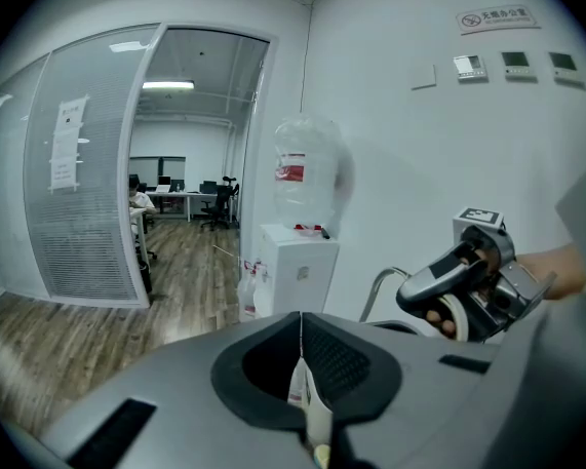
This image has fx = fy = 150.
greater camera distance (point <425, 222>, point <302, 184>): Point <302, 184>.
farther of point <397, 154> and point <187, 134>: Point <187, 134>.
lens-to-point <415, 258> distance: 377 mm.
